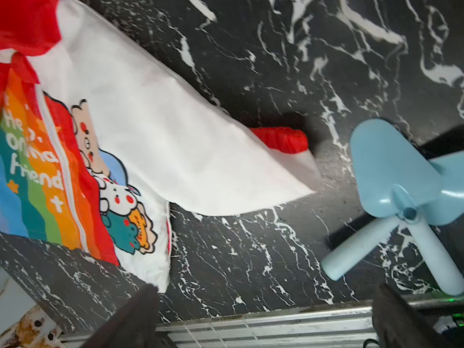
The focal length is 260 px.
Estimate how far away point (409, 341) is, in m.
0.073
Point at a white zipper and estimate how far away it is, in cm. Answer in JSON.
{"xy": [45, 114], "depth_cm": 35.0}
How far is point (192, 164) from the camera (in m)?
0.289
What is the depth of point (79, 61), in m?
0.287
